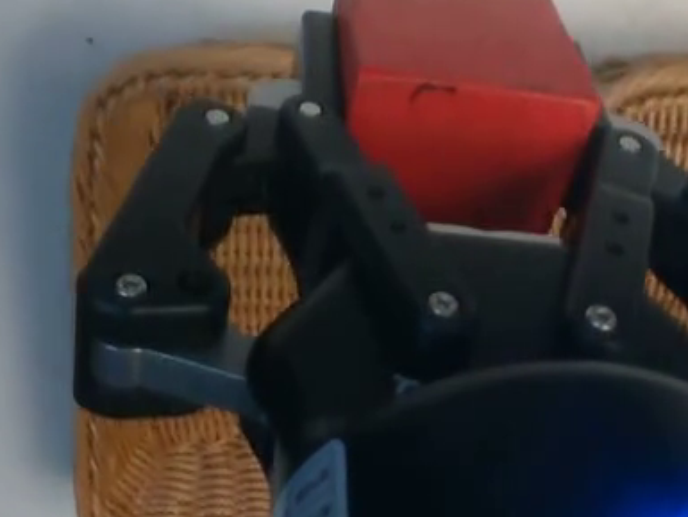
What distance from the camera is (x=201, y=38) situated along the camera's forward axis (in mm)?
464

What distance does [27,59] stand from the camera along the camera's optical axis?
460 millimetres

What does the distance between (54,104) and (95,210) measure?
67mm

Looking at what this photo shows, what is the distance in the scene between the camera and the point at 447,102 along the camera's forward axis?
0.599 ft

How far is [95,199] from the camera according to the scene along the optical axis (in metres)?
0.431

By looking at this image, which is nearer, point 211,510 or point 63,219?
point 63,219

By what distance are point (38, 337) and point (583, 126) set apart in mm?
421

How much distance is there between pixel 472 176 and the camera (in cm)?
19.2

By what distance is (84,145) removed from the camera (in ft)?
1.360

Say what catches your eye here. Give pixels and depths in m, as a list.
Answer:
- cube [456, 118]: 0.185 m
- basket [159, 480]: 0.589 m

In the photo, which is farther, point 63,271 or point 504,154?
point 63,271

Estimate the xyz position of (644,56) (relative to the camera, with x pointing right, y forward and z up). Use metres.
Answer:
(0.135, 0.496, 0.091)

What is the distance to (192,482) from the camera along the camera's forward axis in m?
0.592

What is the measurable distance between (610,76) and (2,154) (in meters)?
0.268

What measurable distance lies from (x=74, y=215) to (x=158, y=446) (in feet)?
0.650

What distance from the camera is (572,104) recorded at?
0.184 meters

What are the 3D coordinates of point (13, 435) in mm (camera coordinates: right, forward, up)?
(-181, 594, -97)

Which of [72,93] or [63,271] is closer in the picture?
[72,93]
